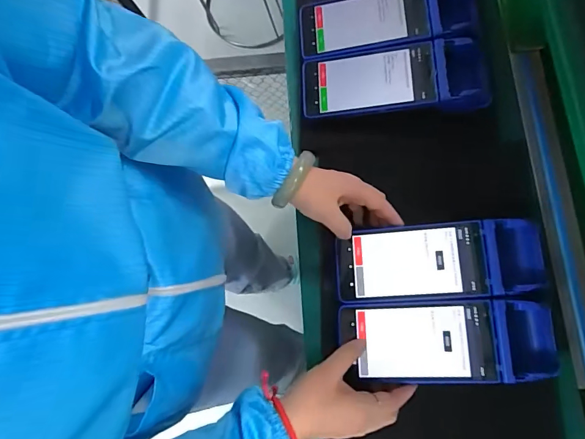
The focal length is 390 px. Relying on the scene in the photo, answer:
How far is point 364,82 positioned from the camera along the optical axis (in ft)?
1.577

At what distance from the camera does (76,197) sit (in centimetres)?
25.3

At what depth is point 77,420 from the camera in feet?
0.792

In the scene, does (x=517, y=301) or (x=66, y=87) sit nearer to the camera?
(x=66, y=87)

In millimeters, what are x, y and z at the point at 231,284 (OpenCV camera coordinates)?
(-128, 144, 930)

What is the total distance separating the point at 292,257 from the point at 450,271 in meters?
0.820

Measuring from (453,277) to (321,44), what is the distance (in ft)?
1.080

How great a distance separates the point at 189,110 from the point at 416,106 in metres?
0.254

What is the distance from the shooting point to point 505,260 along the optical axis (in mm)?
387

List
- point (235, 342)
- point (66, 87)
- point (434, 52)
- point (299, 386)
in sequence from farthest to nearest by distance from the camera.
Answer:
point (235, 342)
point (434, 52)
point (299, 386)
point (66, 87)

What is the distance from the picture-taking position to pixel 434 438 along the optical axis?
42.3cm

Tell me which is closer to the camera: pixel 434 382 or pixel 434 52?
pixel 434 382

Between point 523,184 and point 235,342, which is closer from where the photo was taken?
point 523,184

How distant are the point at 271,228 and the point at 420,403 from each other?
0.818 metres

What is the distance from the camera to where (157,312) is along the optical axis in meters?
0.366

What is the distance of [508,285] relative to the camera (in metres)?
0.381

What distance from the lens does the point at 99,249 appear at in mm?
260

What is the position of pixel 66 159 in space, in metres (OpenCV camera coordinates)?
(-0.130, -0.037, 0.252)

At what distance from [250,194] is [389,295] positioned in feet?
0.605

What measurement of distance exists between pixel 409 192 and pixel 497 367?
219 mm

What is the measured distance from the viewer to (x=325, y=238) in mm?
478

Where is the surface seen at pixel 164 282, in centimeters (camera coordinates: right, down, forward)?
(-10.7, 5.3, 36.7)

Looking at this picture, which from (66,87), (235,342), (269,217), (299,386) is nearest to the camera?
(66,87)
